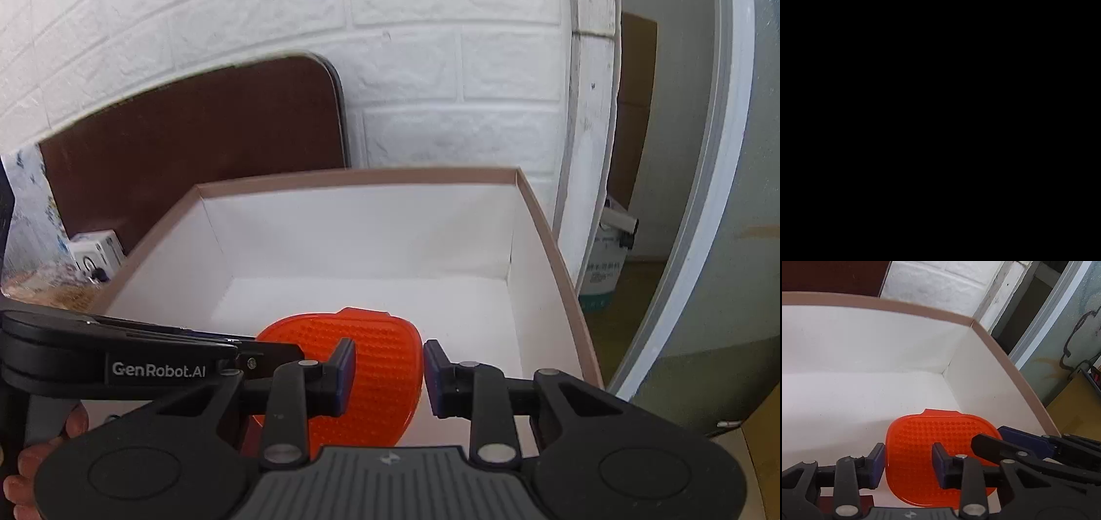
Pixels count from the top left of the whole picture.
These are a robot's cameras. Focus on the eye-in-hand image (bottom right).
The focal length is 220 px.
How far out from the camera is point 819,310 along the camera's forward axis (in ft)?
0.614

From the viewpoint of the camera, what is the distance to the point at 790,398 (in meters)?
0.208

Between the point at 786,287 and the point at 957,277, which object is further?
the point at 957,277

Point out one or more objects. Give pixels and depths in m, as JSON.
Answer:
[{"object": "big box", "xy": [860, 298], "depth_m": 0.203}]

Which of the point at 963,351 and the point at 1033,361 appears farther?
the point at 1033,361

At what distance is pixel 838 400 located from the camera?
0.242m

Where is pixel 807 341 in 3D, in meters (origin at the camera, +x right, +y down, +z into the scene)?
(-0.150, -0.057, 0.207)

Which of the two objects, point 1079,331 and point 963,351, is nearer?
point 963,351

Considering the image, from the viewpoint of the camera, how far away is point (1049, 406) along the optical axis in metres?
0.859

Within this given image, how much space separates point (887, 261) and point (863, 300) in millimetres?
51

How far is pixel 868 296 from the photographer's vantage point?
0.207 meters

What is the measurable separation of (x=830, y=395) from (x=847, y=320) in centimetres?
9.5

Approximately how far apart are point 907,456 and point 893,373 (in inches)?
7.52

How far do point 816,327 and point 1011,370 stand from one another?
0.234m

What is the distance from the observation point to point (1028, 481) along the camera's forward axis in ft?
0.269

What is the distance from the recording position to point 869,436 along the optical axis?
0.233 meters

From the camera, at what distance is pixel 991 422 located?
288mm

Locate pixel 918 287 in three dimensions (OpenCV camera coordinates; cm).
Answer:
(-3.1, -15.2, 29.1)
